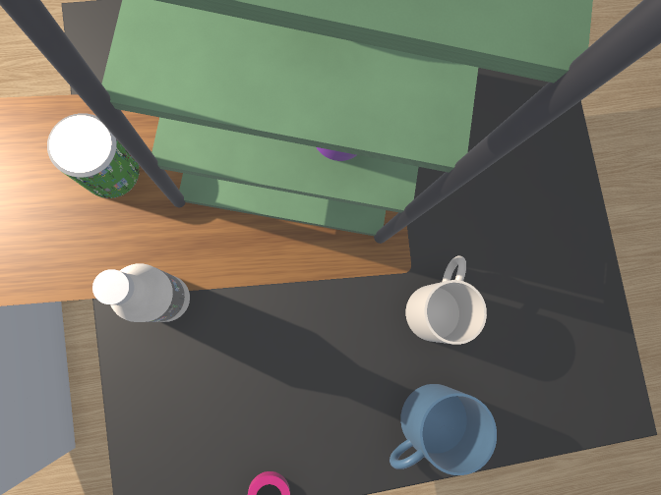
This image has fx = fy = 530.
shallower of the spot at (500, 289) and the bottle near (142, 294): The bottle near (142, 294)
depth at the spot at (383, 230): 0.655m
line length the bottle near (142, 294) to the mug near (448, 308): 0.400m
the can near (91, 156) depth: 0.581m
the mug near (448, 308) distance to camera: 0.709m
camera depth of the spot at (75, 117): 0.585m
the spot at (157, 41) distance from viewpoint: 0.385m
